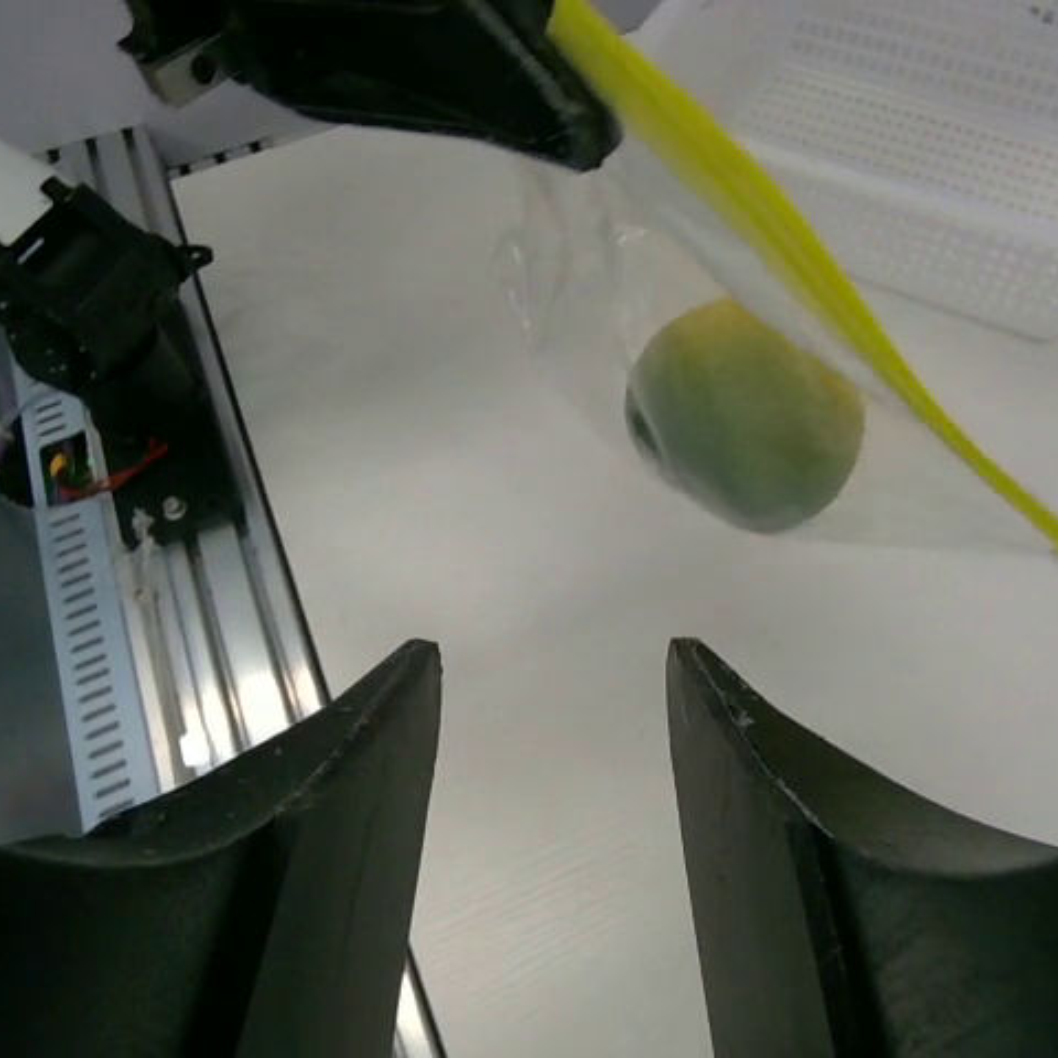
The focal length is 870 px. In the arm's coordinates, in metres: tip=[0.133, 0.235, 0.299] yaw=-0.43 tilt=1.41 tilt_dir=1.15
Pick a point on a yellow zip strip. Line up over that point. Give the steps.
Yellow zip strip: pixel (649, 100)
Where the gripper would land: (584, 899)
Gap right in the picture ≈ 0.017 m
Gap up in the picture ≈ 0.077 m
Picture right, in the arm's axes = (cos(yaw), sin(yaw)) = (cos(-0.43), sin(-0.43)) = (0.909, -0.417)
Picture up, in the arm's axes = (-sin(yaw), cos(yaw)) = (0.417, 0.909)
Move = gap right × picture right + gap up × picture up = 0.017 × (0.909, -0.417) + 0.077 × (0.417, 0.909) = (0.048, 0.063) m
Target = tip + move = (0.133, 0.235) + (0.048, 0.063) = (0.181, 0.298) m
Distance to move = √(0.048² + 0.063²) = 0.079 m
Already lined up (within 0.02 m)? 0.079 ≥ 0.02, so no
